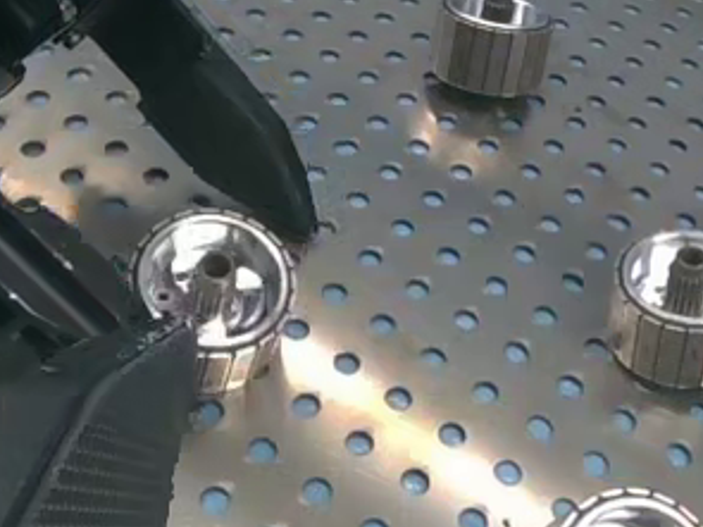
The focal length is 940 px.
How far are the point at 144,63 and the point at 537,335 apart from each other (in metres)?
0.135

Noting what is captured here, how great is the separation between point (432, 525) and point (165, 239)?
101mm

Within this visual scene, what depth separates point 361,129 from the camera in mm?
327

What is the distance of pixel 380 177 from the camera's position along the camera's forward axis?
31.3cm

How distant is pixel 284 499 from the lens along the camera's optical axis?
0.238 metres

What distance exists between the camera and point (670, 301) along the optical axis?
26.7 cm

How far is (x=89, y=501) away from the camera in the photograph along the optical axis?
0.253 ft

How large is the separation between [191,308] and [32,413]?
172 mm

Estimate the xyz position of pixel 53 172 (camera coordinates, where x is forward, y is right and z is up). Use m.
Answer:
(0.290, -0.090, 0.028)

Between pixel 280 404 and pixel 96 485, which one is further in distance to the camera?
pixel 280 404

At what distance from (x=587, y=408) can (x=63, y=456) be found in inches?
8.37

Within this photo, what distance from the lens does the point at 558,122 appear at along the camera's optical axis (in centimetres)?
34.3

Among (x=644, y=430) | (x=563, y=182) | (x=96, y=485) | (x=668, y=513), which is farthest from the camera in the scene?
(x=563, y=182)

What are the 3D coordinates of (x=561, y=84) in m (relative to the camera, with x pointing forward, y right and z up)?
(0.362, 0.082, 0.070)

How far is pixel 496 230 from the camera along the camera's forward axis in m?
0.303

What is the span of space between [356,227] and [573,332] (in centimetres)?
7.4

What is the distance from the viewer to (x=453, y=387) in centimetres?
26.4

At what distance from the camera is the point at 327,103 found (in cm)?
33.4

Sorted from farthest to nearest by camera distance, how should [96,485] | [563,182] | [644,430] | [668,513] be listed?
[563,182], [644,430], [668,513], [96,485]

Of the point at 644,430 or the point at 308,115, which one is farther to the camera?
the point at 308,115

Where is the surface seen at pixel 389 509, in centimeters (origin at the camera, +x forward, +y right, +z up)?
(23.9, 1.0, -6.2)

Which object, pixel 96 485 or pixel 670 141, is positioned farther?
pixel 670 141

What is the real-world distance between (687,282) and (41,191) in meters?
0.192
